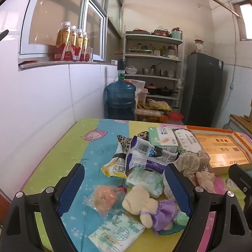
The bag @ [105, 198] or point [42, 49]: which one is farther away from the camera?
I'd go with point [42, 49].
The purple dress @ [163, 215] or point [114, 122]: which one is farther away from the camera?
I'd go with point [114, 122].
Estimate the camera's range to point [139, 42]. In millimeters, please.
1858 mm or so.
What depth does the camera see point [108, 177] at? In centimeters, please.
25.3 cm or so.
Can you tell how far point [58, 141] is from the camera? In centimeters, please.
39.0 cm, roughly.
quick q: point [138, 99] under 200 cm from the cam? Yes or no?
yes
